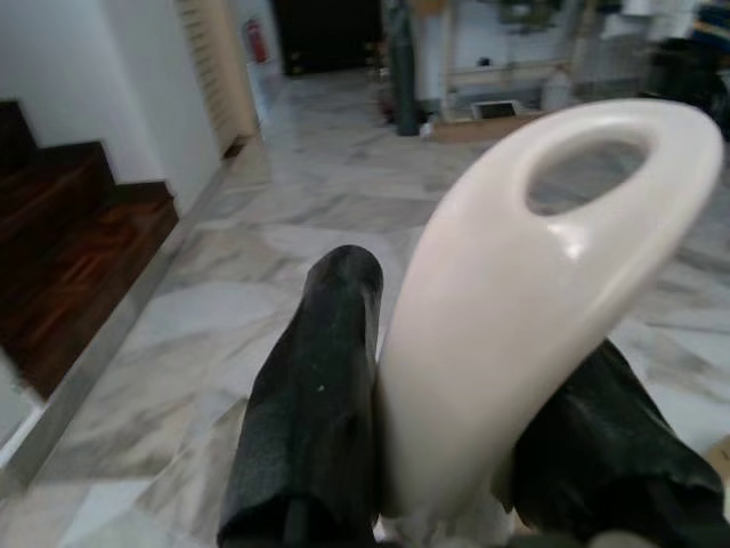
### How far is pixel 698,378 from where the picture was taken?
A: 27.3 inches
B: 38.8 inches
B

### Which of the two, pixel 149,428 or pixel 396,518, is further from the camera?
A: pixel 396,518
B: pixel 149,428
B

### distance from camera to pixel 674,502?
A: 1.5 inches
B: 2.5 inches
B

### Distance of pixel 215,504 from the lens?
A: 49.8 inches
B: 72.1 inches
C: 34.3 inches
C

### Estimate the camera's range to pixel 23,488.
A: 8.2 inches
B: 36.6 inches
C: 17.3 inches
B

